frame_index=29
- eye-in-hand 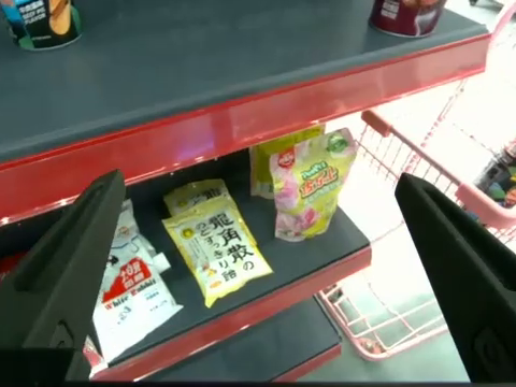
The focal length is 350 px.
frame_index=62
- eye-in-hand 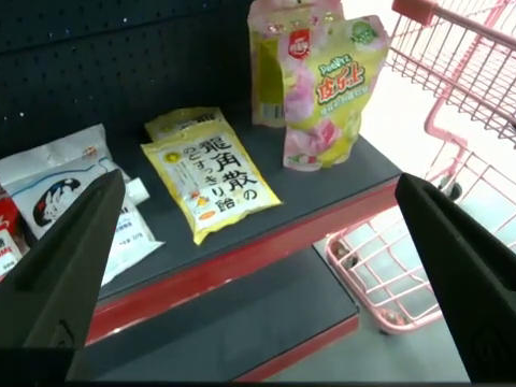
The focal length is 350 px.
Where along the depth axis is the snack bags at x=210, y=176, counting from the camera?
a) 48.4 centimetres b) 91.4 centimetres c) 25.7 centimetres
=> a
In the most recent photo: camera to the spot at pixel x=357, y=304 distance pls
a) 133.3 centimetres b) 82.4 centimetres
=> b
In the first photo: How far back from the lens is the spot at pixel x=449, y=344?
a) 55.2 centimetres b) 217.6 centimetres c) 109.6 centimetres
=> c
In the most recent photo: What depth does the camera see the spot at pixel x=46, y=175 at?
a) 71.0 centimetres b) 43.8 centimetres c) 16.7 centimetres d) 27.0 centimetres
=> b
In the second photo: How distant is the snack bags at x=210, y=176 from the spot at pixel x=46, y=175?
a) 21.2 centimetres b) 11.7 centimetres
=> a
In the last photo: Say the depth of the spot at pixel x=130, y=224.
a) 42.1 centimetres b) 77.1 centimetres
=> a
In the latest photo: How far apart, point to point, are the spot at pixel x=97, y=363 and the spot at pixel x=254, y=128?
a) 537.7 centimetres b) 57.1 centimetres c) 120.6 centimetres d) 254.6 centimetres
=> b
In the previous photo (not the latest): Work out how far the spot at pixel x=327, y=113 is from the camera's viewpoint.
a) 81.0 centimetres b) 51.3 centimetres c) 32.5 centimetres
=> c
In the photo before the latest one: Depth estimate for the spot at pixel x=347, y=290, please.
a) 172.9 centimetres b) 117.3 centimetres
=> b
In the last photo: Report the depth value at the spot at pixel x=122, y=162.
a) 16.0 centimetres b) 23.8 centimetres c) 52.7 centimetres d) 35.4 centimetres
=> c
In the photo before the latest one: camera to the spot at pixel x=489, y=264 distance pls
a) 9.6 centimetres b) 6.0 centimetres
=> a
